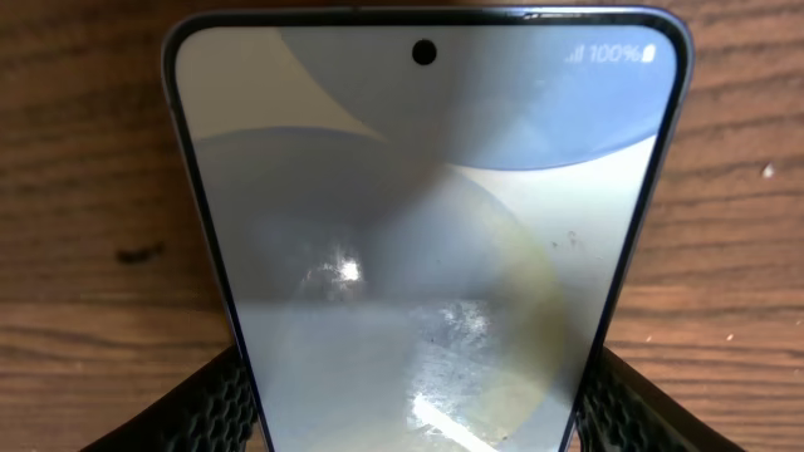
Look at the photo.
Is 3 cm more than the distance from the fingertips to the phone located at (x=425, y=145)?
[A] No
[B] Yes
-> [A] No
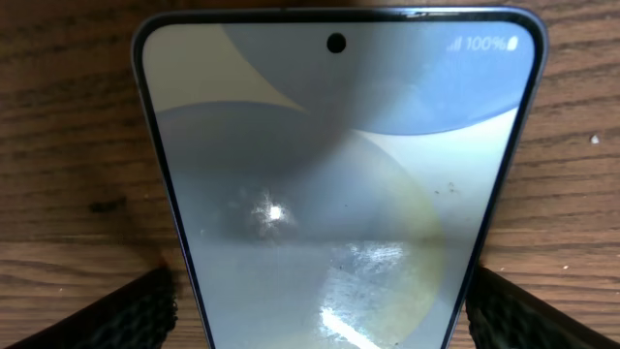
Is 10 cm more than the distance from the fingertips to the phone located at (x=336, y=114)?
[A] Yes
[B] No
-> [A] Yes
